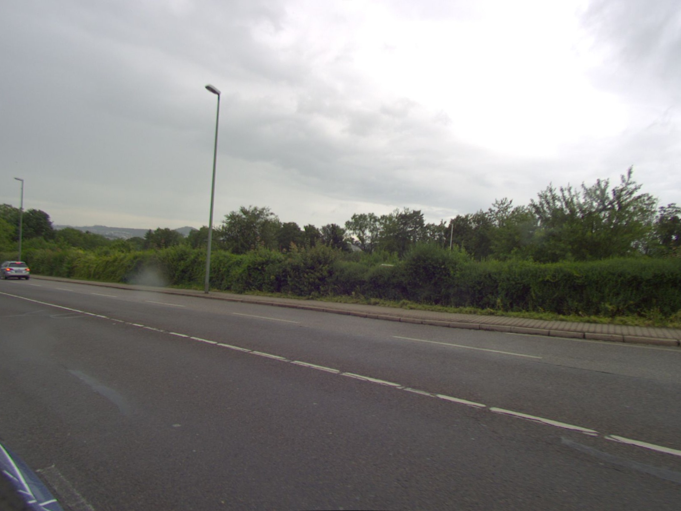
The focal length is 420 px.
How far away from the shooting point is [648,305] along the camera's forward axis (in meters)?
11.9

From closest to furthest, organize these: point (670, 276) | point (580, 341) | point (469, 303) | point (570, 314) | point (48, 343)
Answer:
point (48, 343)
point (580, 341)
point (670, 276)
point (570, 314)
point (469, 303)

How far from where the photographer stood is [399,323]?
12.7m

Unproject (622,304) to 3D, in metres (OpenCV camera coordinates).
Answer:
(7.84, 1.34, 11.66)

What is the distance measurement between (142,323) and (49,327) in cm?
200

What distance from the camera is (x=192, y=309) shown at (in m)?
15.1

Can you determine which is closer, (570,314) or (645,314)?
(645,314)

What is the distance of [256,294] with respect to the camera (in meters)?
20.8

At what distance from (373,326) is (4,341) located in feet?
26.2

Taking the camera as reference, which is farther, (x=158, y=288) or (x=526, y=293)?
(x=158, y=288)

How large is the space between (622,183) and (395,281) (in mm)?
9253

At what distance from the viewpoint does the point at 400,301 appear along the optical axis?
1605cm

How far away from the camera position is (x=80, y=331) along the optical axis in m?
9.37

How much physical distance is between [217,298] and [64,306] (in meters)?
6.75

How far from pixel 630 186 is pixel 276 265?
15191 mm

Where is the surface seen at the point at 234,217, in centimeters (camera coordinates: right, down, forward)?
(-740, -254, 2974)

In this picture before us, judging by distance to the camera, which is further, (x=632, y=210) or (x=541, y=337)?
(x=632, y=210)

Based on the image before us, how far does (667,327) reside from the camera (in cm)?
1072

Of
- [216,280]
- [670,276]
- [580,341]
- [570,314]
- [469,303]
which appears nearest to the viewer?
[580,341]

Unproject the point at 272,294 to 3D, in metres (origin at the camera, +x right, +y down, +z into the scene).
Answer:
(-3.40, 1.90, 21.24)

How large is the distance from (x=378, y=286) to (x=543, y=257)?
6.82 m

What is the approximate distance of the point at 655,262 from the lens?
458 inches

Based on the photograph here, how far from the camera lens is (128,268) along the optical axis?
3169cm
